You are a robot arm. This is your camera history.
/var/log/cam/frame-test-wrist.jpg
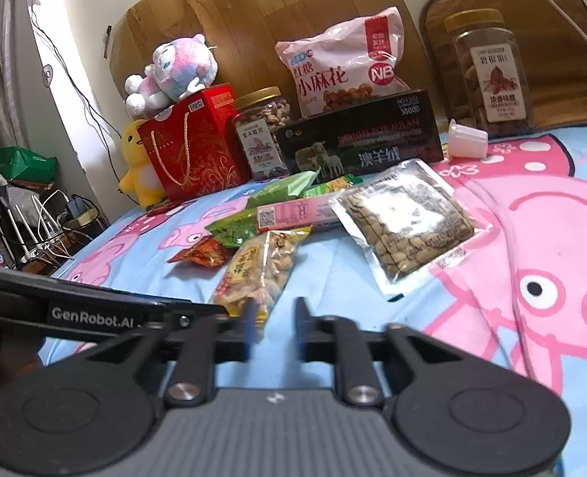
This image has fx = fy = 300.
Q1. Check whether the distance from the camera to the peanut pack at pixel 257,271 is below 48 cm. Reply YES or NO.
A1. YES

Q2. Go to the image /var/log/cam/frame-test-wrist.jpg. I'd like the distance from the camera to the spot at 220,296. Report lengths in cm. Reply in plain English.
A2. The spot at 220,296 is at a depth of 20.7 cm.

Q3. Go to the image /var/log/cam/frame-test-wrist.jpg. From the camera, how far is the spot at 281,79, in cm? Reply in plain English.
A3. The picture puts the spot at 281,79 at a depth of 55.7 cm.

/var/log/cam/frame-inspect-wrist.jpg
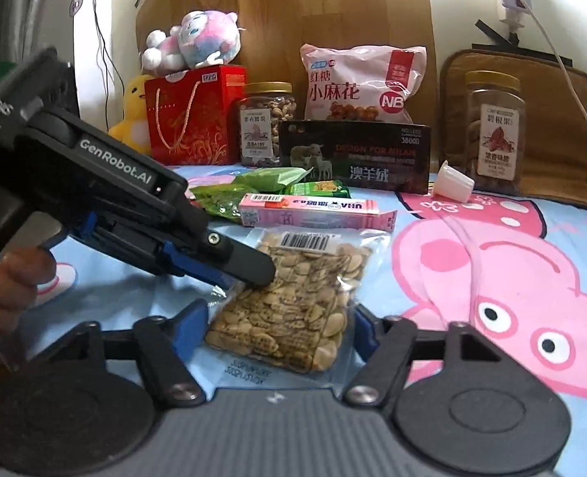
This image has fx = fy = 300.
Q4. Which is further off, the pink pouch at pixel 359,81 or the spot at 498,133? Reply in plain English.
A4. Ranking the pink pouch at pixel 359,81 and the spot at 498,133 by depth, the farther comes out as the pink pouch at pixel 359,81.

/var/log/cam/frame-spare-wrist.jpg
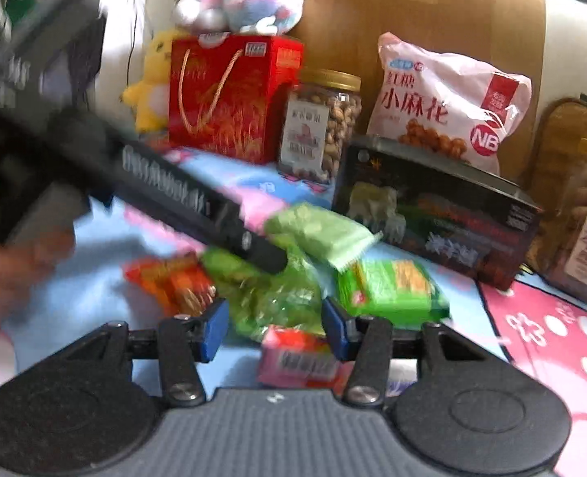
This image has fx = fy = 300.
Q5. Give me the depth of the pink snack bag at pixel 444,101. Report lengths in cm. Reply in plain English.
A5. The pink snack bag at pixel 444,101 has a depth from the camera of 33.7 cm.

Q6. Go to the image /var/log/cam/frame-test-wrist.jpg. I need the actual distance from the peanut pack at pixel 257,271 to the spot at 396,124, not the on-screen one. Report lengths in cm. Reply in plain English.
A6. distance from the peanut pack at pixel 257,271 to the spot at 396,124 is roughly 24.0 cm

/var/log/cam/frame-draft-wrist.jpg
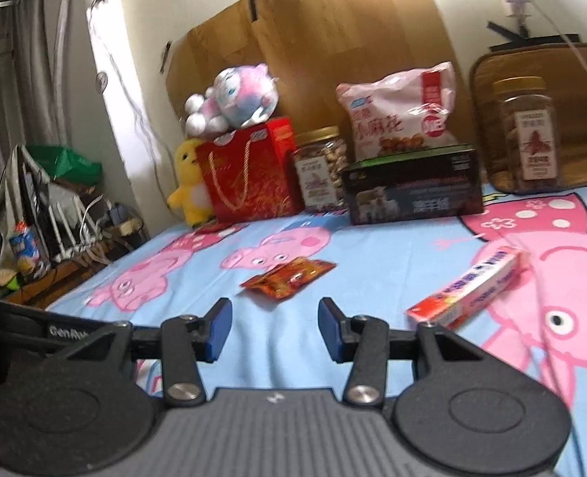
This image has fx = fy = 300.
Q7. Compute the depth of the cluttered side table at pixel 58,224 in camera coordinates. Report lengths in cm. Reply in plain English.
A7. The camera sees the cluttered side table at pixel 58,224 at a depth of 71.6 cm.

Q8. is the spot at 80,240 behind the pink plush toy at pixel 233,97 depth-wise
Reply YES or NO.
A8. YES

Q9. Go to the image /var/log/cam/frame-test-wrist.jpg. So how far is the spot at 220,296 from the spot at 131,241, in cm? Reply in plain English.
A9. Measured in 3D, the distance from the spot at 220,296 to the spot at 131,241 is 36.3 cm.

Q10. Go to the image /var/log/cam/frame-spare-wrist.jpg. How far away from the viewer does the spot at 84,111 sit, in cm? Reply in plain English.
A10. The z-distance from the camera to the spot at 84,111 is 8.5 cm.

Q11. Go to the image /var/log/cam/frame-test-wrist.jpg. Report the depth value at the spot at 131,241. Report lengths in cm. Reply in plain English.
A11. The spot at 131,241 lies at roughly 48.2 cm from the camera.

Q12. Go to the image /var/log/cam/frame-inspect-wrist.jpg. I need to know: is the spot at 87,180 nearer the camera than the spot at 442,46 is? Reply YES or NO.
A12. YES

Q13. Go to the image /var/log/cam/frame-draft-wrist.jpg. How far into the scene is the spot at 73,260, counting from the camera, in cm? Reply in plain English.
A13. The spot at 73,260 sits 70.5 cm from the camera.

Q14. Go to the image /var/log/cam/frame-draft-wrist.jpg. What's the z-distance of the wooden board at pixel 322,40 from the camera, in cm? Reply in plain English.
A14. The wooden board at pixel 322,40 lies at roughly 55.5 cm from the camera.

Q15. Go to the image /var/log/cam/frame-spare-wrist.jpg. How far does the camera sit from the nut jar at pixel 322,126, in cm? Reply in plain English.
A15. The camera sees the nut jar at pixel 322,126 at a depth of 37.7 cm.

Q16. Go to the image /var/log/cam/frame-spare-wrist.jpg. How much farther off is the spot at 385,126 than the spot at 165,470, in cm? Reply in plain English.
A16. With the spot at 165,470 set to zero depth, the spot at 385,126 sits at 35.7 cm.

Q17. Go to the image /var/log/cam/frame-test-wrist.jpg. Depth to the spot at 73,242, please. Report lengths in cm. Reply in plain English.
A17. Seen from the camera, the spot at 73,242 lies at a depth of 73.8 cm.

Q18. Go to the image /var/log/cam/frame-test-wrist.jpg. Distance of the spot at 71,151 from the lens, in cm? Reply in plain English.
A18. The camera sees the spot at 71,151 at a depth of 72.3 cm.

